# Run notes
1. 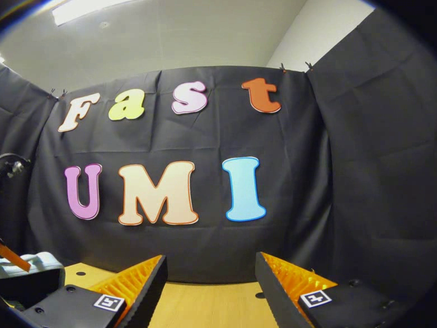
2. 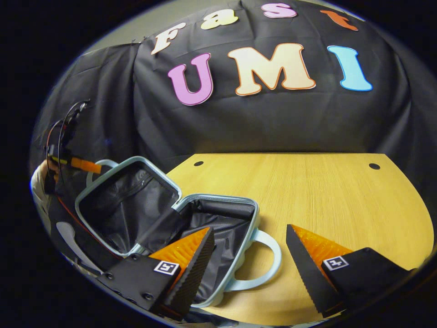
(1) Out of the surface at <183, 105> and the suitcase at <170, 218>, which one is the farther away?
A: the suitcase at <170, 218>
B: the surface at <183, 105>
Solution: B
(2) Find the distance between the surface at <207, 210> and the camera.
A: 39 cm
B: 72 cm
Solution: A
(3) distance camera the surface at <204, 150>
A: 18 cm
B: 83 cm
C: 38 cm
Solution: B
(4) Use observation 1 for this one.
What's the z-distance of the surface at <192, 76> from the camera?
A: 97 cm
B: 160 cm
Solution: A
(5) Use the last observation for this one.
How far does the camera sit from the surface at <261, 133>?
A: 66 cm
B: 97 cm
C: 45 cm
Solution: A
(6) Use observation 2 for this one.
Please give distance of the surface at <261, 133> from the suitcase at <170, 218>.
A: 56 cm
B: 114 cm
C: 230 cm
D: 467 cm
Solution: A
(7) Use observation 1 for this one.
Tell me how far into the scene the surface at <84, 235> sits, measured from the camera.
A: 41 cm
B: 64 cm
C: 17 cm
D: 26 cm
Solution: B
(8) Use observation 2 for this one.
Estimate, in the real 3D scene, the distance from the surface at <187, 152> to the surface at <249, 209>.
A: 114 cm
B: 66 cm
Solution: B
